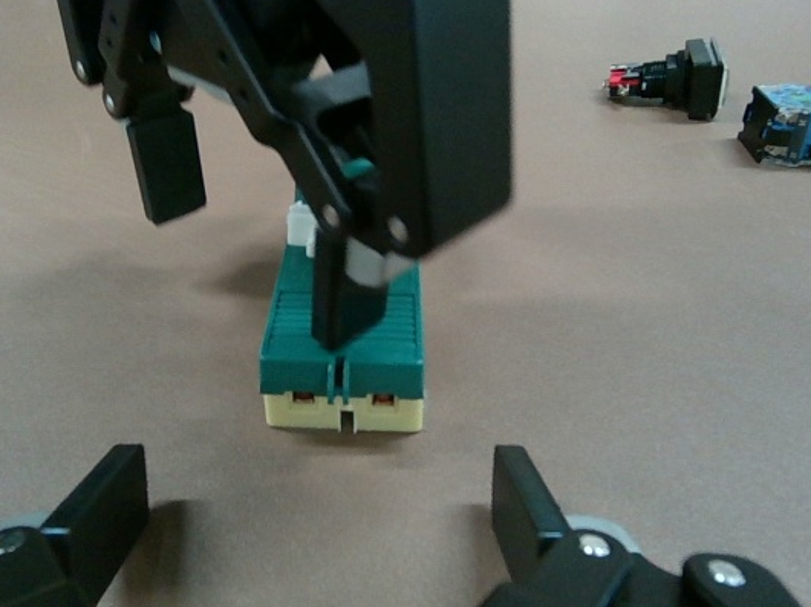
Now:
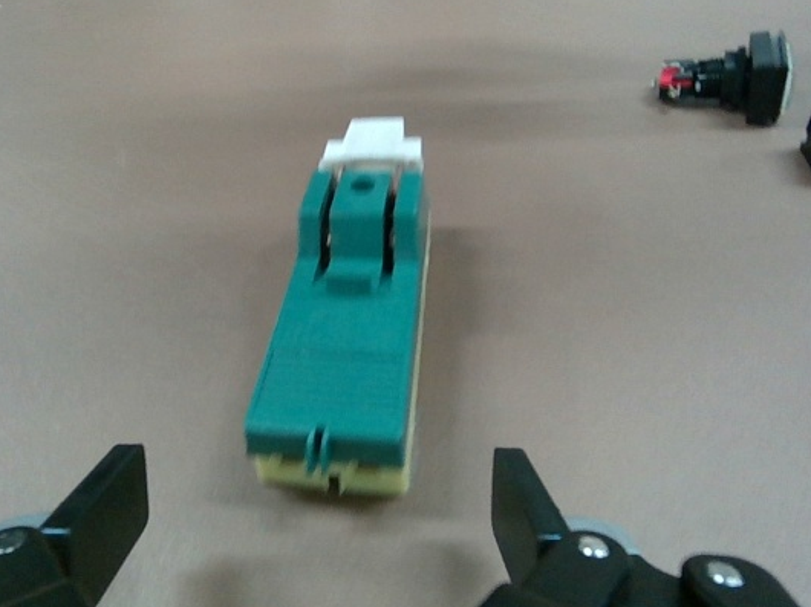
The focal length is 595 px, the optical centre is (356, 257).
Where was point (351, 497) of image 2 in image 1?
[364, 434]
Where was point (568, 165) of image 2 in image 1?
[534, 151]
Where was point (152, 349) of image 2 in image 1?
[137, 313]
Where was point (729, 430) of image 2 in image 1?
[715, 362]
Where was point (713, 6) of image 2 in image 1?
[645, 28]
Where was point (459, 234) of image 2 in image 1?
hidden
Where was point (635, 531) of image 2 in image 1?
[645, 451]
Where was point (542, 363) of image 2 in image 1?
[535, 313]
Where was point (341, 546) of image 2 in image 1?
[360, 482]
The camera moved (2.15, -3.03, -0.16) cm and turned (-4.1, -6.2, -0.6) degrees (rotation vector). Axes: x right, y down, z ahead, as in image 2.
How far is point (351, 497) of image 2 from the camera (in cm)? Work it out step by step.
Match in image 1: (364, 434)
Lens distortion: small
Corrected for the turn = (364, 434) rotated by (4.1, 6.2, 0.6) degrees = (426, 390)
Shift in y = 390 - 497 = -107 px
Pixels from centre = 390 - 257 = 133 px
Depth = (focal length * move down - pixels from centre * move ahead) / shift = (595 * (-3.03) - 133 * (-0.16)) / (-107) = (-1802.85 - (-21.28)) / (-107) = -1781.57 / (-107) = 16.7 cm
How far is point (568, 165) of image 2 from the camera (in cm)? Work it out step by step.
Match in image 1: (534, 151)
Lens distortion: small
Corrected for the turn = (534, 151) rotated by (4.1, 6.2, 0.6) degrees = (612, 104)
Shift in y = 104 - 165 = -61 px
Pixels from centre = 104 - 257 = -153 px
Depth = (focal length * move down - pixels from centre * move ahead) / shift = (595 * (-3.03) - (-153) * (-0.16)) / (-61) = (-1802.85 - 24.48) / (-61) = -1827.33 / (-61) = 30.0 cm
